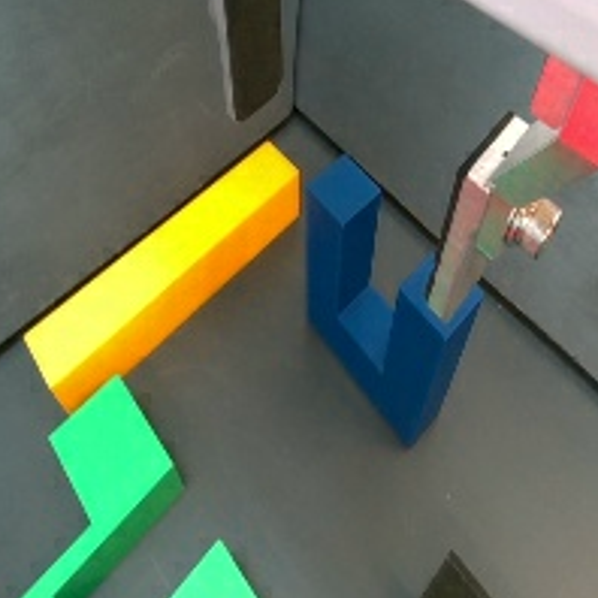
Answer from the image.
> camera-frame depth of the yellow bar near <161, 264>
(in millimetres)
Somewhere near 317 millimetres.
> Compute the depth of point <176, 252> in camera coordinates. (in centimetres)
32.2 centimetres.
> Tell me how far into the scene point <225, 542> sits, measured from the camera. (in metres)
That's 0.276 metres.
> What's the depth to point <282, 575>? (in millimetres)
Roughly 267 millimetres from the viewpoint.
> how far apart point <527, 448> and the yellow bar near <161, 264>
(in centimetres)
About 25.3 centimetres apart.
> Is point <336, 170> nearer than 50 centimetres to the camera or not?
Yes.
